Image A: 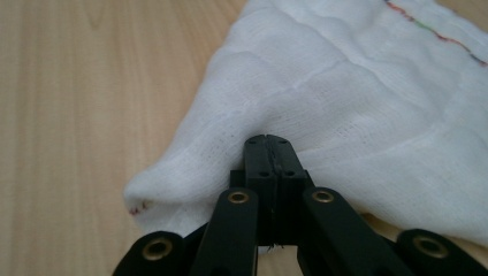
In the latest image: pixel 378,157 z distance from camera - 0.103 meters.
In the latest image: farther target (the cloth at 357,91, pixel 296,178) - The cloth at 357,91.
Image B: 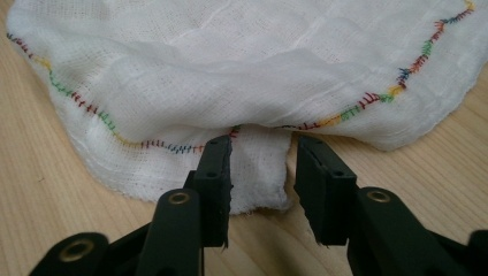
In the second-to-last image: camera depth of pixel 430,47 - 0.162 meters.
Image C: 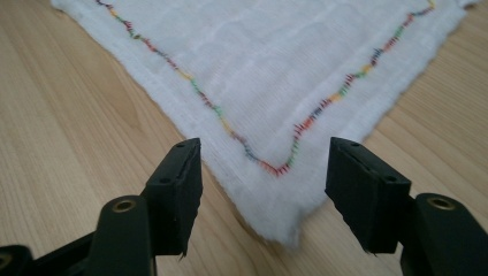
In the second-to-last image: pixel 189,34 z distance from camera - 0.143 meters.
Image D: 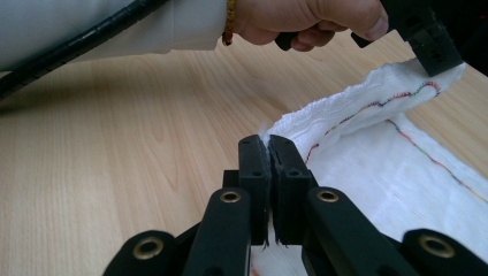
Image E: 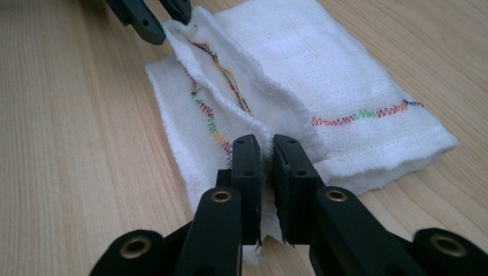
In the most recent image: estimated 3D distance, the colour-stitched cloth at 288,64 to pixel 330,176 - 0.068 meters.
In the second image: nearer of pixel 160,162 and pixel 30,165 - Pixel 160,162.
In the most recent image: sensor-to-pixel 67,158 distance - 0.149 meters.
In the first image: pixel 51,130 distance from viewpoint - 0.124 meters.
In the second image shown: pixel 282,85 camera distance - 0.110 meters.
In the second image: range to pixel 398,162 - 0.117 meters.
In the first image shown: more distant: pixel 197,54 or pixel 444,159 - Pixel 197,54.
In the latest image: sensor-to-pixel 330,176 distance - 0.114 meters.
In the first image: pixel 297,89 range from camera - 0.115 meters.
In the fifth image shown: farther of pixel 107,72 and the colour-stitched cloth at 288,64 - Pixel 107,72.
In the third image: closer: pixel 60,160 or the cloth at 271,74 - Pixel 60,160.
